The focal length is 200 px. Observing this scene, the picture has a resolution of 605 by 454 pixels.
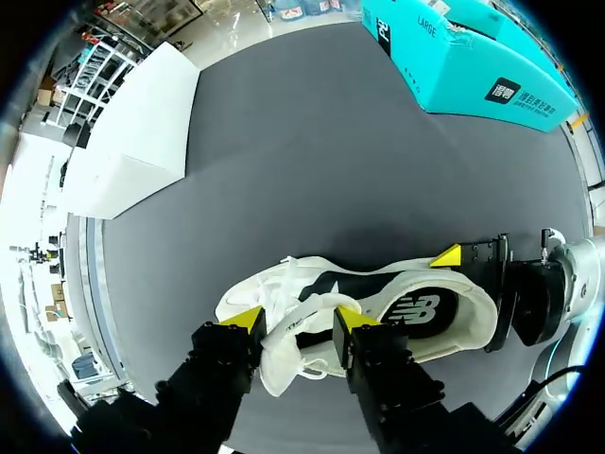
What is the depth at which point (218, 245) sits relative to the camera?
0.271 meters

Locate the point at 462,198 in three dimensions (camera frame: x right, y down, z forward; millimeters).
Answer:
(204, -43, 188)

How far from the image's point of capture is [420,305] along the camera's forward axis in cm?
16.7

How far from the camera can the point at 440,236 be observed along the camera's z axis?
195 mm

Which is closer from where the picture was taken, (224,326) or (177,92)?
(224,326)

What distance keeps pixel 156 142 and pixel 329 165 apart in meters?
0.266

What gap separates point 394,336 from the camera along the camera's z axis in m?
0.074

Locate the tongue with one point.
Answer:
(285, 351)

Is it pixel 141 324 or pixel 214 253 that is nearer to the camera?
pixel 214 253

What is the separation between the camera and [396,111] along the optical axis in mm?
214

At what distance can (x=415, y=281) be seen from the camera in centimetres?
13.4

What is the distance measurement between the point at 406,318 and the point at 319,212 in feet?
0.508

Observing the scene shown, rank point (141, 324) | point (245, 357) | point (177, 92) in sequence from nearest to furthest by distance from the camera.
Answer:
point (245, 357) < point (177, 92) < point (141, 324)

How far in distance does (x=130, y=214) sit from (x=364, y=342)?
0.524 m

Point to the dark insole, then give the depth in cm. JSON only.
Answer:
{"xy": [417, 316], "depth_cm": 16.5}

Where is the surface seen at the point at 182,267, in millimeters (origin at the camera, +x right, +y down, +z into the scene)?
(-197, 59, 290)

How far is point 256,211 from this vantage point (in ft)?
0.843

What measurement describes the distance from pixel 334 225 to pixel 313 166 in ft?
0.256

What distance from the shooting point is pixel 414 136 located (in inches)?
8.17
